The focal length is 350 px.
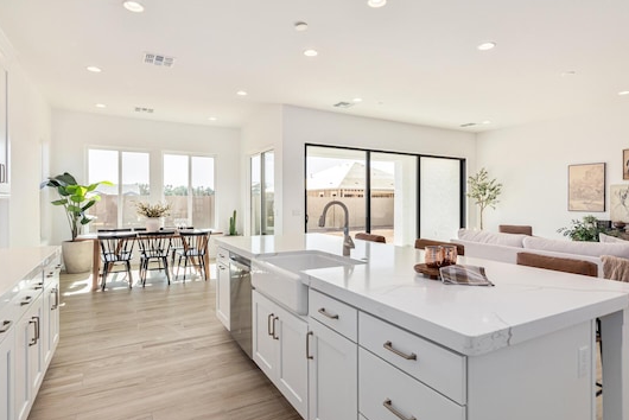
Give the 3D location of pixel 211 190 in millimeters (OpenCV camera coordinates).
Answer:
(-2239, -429, 7756)

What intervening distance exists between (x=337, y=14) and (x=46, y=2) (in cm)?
234

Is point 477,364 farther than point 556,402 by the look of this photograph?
No

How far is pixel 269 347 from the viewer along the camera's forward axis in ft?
7.65

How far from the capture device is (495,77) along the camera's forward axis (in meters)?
4.51

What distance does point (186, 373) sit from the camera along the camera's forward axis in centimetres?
271

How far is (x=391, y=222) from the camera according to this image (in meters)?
7.52

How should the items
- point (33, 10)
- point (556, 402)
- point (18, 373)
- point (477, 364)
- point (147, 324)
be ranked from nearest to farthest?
point (477, 364), point (556, 402), point (18, 373), point (33, 10), point (147, 324)

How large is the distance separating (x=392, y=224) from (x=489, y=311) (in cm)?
642

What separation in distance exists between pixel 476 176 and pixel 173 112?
6.62m

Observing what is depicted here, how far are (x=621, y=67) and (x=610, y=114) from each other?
8.03 feet

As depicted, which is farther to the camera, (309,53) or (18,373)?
(309,53)

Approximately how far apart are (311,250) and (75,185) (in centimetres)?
523

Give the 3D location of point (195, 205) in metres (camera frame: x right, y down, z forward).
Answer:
(-2.54, -0.09, 7.59)

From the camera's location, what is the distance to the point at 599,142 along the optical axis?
6.24 metres

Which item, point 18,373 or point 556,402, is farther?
point 18,373

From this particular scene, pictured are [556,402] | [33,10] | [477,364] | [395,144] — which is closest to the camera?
[477,364]

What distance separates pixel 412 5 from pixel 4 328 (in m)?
3.33

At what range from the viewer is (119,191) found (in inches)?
273

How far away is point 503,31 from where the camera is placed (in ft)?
10.8

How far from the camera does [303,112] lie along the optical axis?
611 centimetres

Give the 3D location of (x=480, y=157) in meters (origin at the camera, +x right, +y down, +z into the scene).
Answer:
(3.88, -1.24, 8.28)

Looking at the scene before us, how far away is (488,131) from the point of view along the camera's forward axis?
805cm
